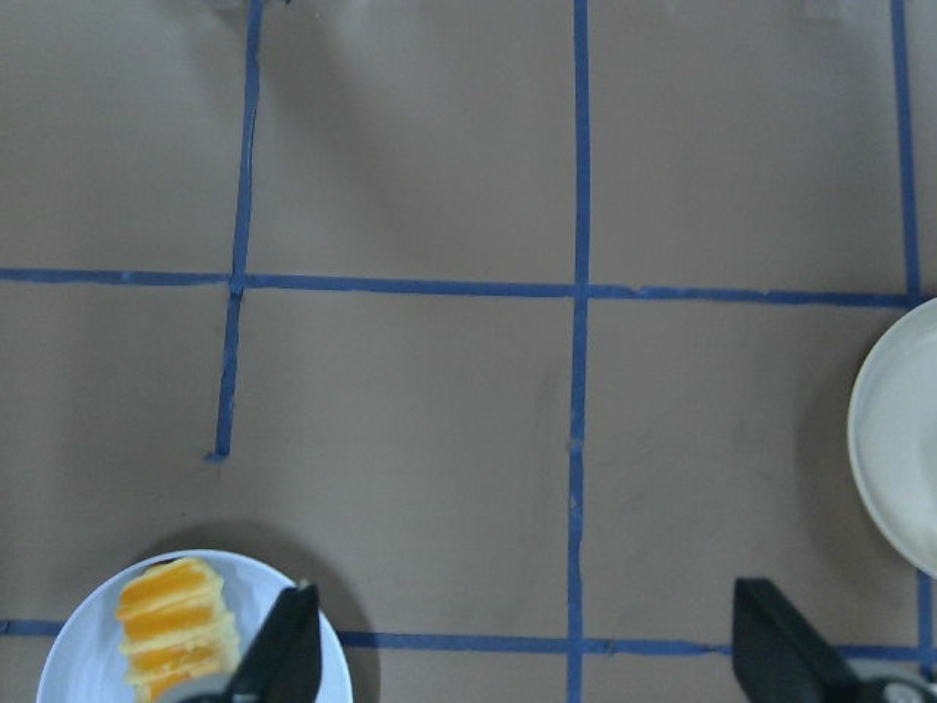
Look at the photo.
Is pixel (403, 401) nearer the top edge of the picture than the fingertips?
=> Yes.
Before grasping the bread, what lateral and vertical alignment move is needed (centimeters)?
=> To face the bread head-on, the hand should translate 18.9 cm left and 14.0 cm down.
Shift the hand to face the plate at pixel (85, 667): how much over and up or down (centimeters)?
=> The in-plane displacement between the gripper axis and the plate at pixel (85, 667) amounts to 26.6 cm left and 18.0 cm down.
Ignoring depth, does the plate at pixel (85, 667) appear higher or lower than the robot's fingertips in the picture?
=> In the picture, the plate at pixel (85, 667) appears lower than the robot's fingertips.
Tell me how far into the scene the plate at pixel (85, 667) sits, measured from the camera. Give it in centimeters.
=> The camera sees the plate at pixel (85, 667) at a depth of 44.4 cm.
